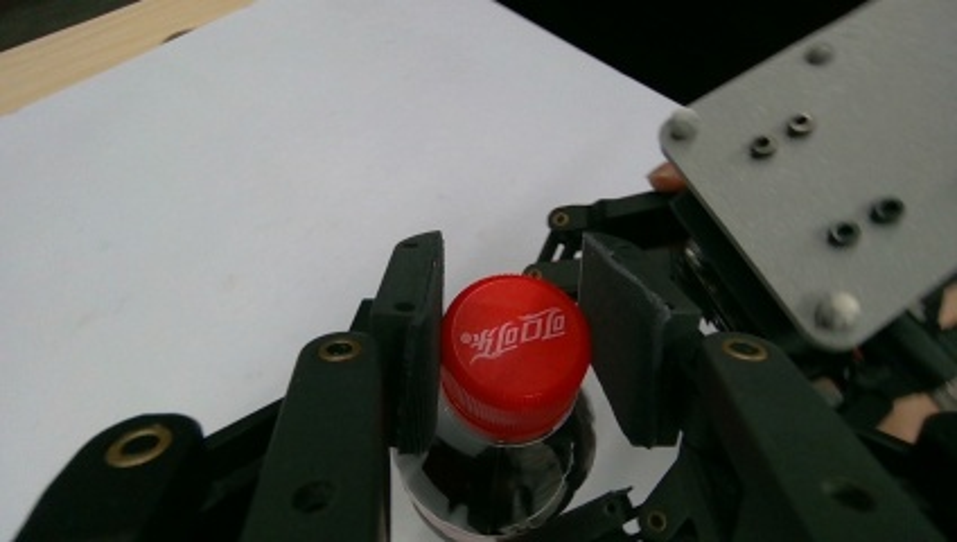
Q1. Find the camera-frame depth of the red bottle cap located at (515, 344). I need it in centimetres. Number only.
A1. 9.7

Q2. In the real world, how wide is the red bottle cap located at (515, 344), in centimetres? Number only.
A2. 2.8

